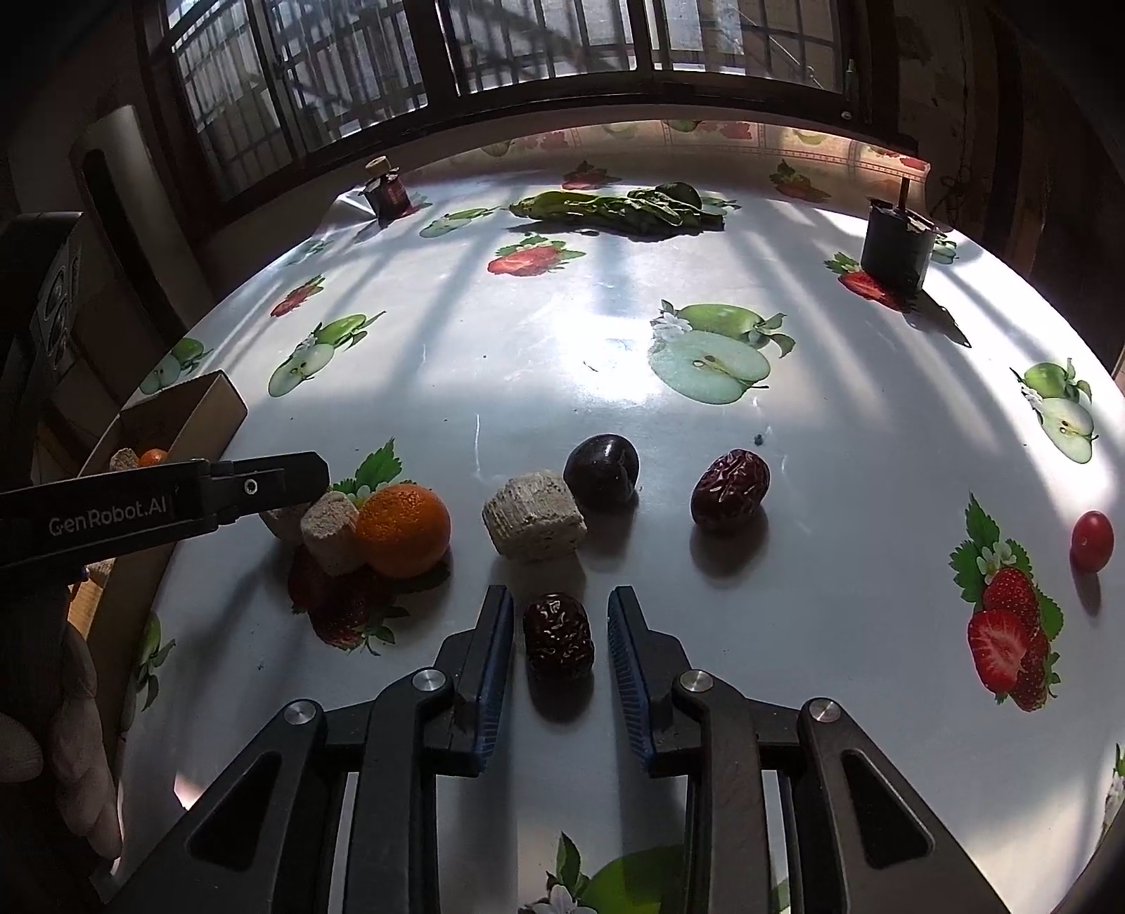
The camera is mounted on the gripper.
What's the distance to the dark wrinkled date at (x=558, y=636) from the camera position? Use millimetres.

It's roughly 111 millimetres from the lens.

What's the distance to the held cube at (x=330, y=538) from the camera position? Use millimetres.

It's roughly 135 millimetres from the lens.

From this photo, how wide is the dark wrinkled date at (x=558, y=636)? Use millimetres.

About 18 millimetres, judging by the image.

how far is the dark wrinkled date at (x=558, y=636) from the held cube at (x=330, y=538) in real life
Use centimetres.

Approximately 9 centimetres.

